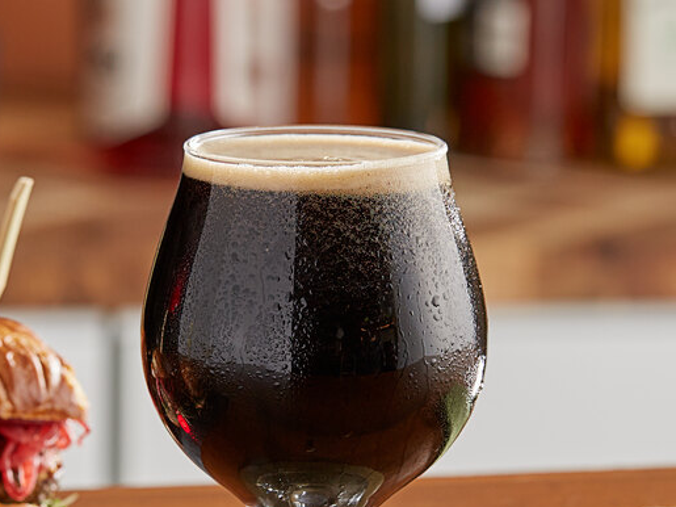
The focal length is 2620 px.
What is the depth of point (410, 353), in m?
0.691
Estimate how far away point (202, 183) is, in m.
0.701
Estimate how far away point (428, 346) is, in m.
0.694
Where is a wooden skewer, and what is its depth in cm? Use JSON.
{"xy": [4, 251], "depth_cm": 81.2}
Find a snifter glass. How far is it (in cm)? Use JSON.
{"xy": [311, 384], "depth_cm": 68.2}
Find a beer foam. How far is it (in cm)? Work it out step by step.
Position in the image: (318, 160)
Opposite edges: (184, 158), (444, 160)
Apparent span = sqrt((444 - 184)^2 + (160 - 158)^2) = 260 px
True span ≈ 7.0 cm
Distance = focal length * true span / apparent span = 2620 * 7.0 / 260 = 70.5 cm
